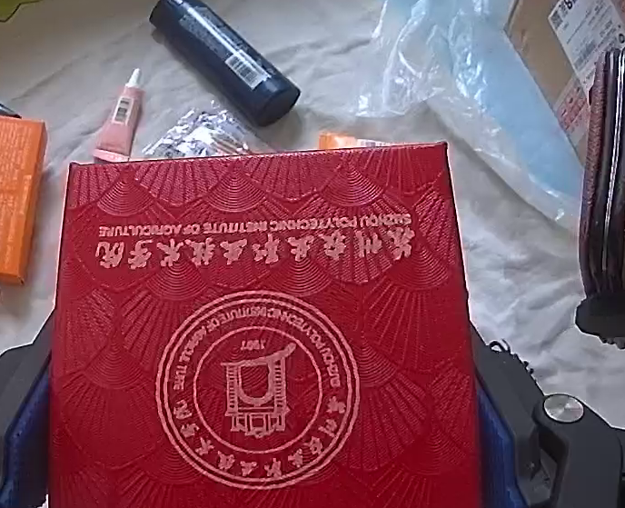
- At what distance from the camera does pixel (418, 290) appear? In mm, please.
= 88
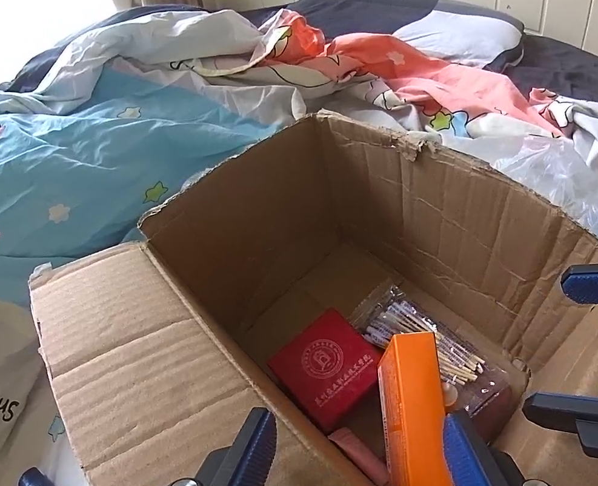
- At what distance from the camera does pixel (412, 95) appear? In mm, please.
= 485
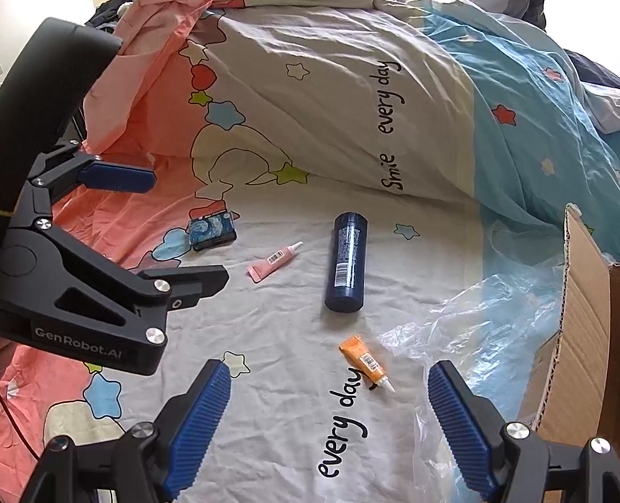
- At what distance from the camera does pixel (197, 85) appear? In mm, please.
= 449
